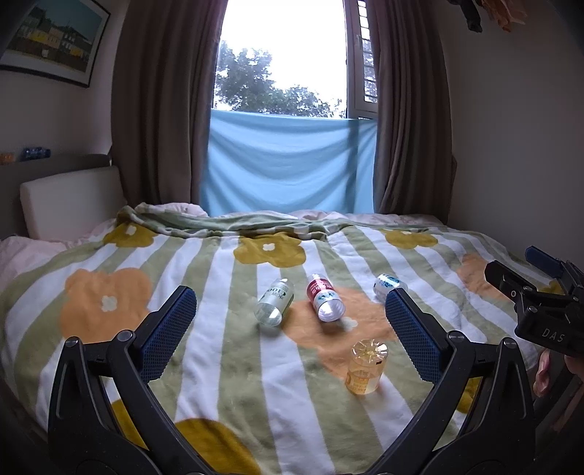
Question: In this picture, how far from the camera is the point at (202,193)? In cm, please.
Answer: 123

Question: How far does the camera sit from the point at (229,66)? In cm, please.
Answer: 108

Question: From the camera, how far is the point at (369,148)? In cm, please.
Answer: 133

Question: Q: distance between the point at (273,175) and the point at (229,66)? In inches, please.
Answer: 30

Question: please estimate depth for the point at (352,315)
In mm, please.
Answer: 466

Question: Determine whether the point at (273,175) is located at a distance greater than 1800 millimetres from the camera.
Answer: No

